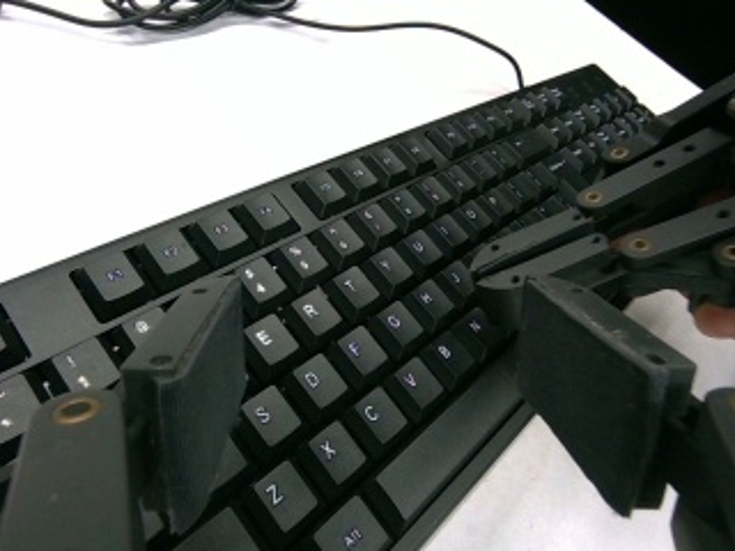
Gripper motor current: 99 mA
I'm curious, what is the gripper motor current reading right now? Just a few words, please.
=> 99 mA
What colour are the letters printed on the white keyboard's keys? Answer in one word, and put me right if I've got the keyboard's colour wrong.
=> Black is the keyboard's actual colour; the letters are white.
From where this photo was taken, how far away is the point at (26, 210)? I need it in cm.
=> 16.2 cm
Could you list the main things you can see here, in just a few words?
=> Keyboard, cable, robot grippers, white table, part of a hand
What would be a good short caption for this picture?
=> Robot grippers reaching over a computer keyboard
